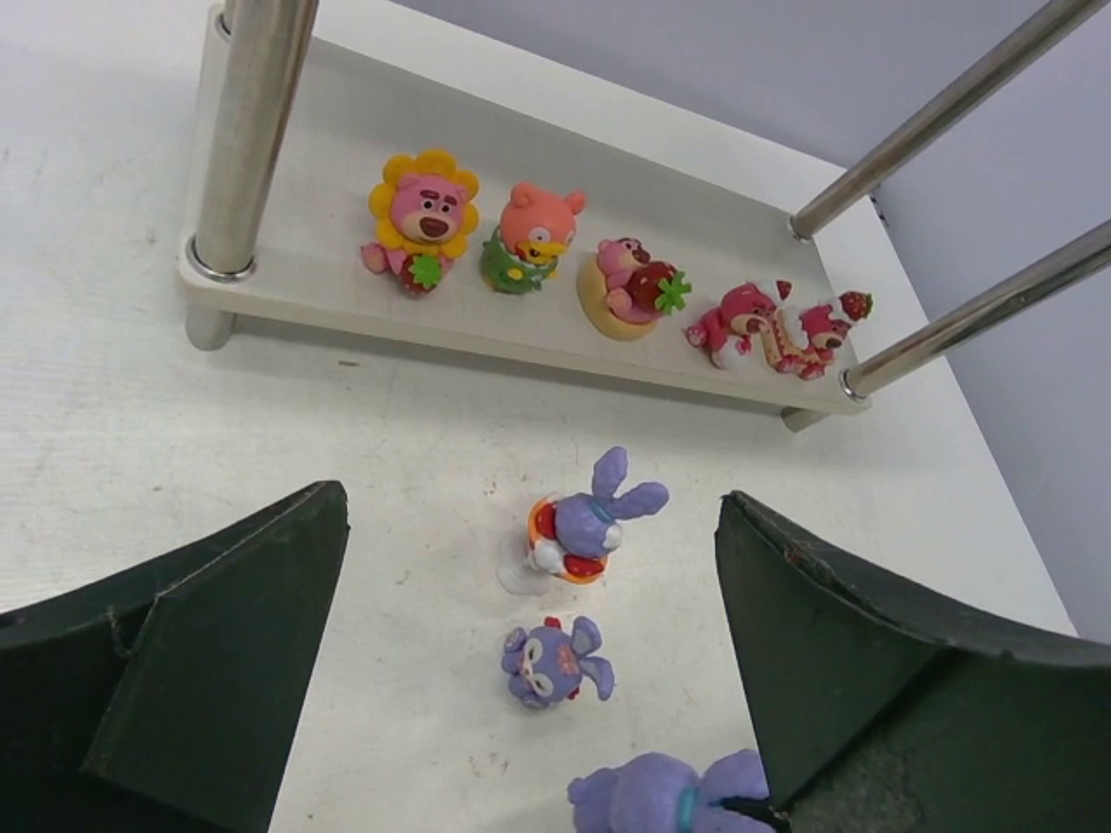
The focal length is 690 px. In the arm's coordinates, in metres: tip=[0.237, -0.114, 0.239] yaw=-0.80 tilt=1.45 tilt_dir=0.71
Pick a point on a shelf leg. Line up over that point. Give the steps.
Shelf leg: pixel (210, 328)
Going straight down, the gripper lands at: (302, 675)
Offset right in the image ≈ -0.083 m
Offset up in the image ≈ 0.154 m
Image right, in the arm's axes = (cos(yaw), sin(yaw)) = (cos(-0.80), sin(-0.80)) = (0.697, -0.717)
Image up, in the arm's axes = (-sin(yaw), cos(yaw)) = (0.717, 0.697)
Move = offset right · image right + offset up · image up = -0.083 · (0.697, -0.717) + 0.154 · (0.717, 0.697) = (0.053, 0.167) m
Target = tip + move = (0.237, -0.114) + (0.053, 0.167) = (0.290, 0.053) m
Length of the move = √(0.053² + 0.167²) = 0.175 m
Lined up before moving (within 0.02 m)? 0.175 ≥ 0.02, so no
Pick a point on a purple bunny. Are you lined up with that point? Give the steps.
Purple bunny: pixel (545, 663)
Going straight down, the gripper lands at: (302, 675)
Offset right in the image ≈ 0.105 m
Offset up in the image ≈ 0.010 m
Image right, in the arm's axes = (cos(yaw), sin(yaw)) = (cos(-0.80), sin(-0.80)) = (0.697, -0.717)
Image up, in the arm's axes = (-sin(yaw), cos(yaw)) = (0.717, 0.697)
Move = offset right · image right + offset up · image up = 0.105 · (0.697, -0.717) + 0.010 · (0.717, 0.697) = (0.080, -0.068) m
Target = tip + move = (0.237, -0.114) + (0.080, -0.068) = (0.317, -0.182) m
Length of the move = √(0.080² + (-0.068)²) = 0.105 m
Lined up (within 0.02 m)? 0.105 ≥ 0.02, so no
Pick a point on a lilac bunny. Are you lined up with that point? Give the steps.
Lilac bunny: pixel (587, 530)
Going straight down, the gripper lands at: (302, 675)
Offset right in the image ≈ 0.111 m
Offset up in the image ≈ 0.072 m
Image right, in the arm's axes = (cos(yaw), sin(yaw)) = (cos(-0.80), sin(-0.80)) = (0.697, -0.717)
Image up, in the arm's axes = (-sin(yaw), cos(yaw)) = (0.717, 0.697)
Move = offset right · image right + offset up · image up = 0.111 · (0.697, -0.717) + 0.072 · (0.717, 0.697) = (0.129, -0.029) m
Target = tip + move = (0.237, -0.114) + (0.129, -0.029) = (0.366, -0.143) m
Length of the move = √(0.129² + (-0.029)²) = 0.132 m
Lined up (within 0.02 m)? 0.132 ≥ 0.02, so no
